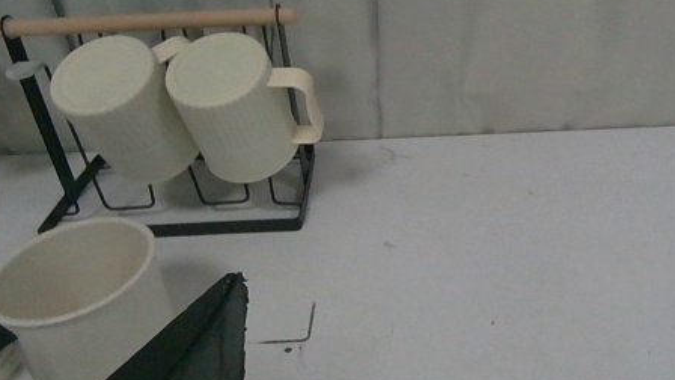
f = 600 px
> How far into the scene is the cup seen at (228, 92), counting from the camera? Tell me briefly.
About 0.422 m from the camera.
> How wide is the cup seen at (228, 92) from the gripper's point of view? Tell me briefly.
About 0.093 m.
